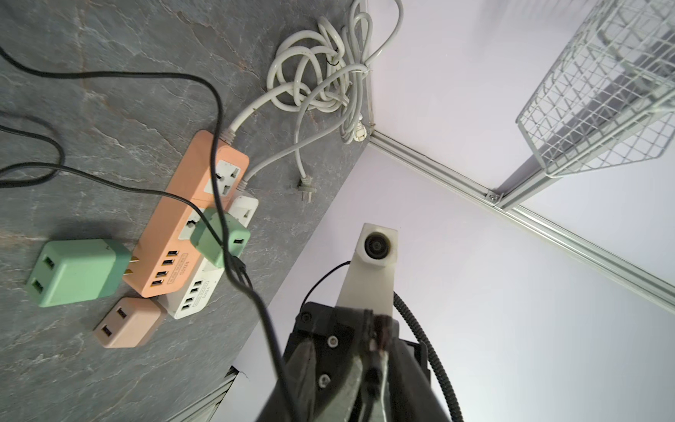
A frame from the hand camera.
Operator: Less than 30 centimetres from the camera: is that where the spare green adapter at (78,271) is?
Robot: yes
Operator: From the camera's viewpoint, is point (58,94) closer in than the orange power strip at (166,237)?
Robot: yes
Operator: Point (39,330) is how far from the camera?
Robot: 21.9 centimetres
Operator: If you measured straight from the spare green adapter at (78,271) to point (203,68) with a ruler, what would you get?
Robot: 17.6 centimetres
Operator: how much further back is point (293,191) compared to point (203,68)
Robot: 25.5 centimetres
